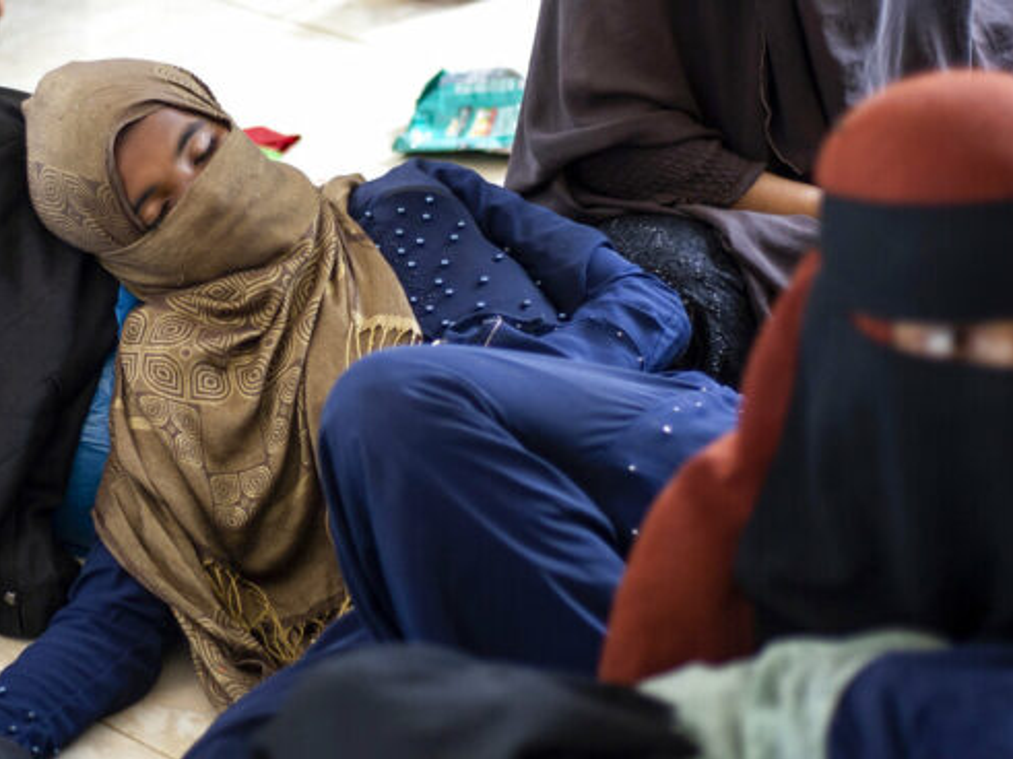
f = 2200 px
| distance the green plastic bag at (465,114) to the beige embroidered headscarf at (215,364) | 4.0 ft |
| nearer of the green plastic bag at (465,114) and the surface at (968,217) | the surface at (968,217) |
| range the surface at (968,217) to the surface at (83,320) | 4.3 ft |
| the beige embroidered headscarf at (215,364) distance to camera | 8.1 ft |
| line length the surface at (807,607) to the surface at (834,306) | 0.7 ft |
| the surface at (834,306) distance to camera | 5.2 ft |
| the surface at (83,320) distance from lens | 8.4 ft |
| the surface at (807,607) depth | 5.3 ft |
